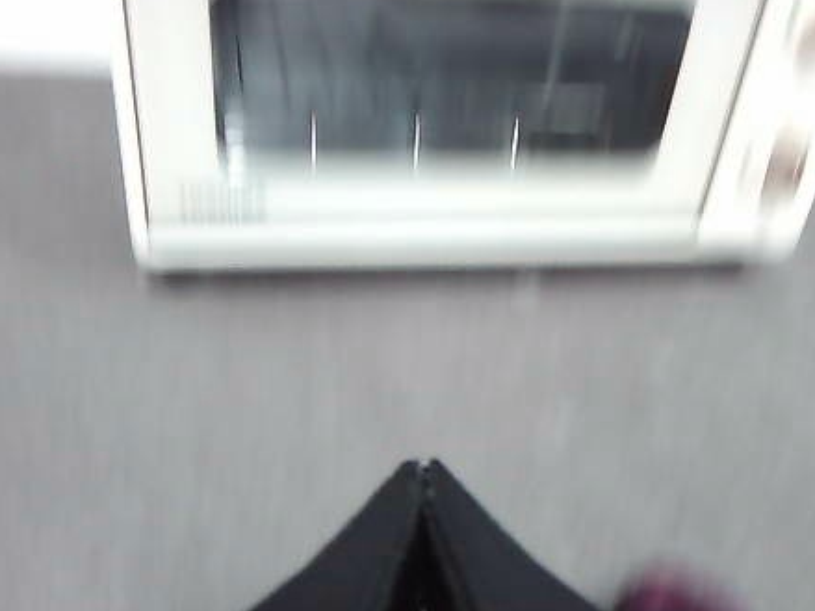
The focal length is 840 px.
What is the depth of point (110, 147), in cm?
62.0
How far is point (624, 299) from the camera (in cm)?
50.2
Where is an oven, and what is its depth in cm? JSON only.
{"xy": [453, 77], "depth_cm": 39.5}
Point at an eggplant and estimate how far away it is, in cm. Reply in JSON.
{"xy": [687, 610], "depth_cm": 30.1}
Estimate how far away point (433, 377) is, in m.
0.420
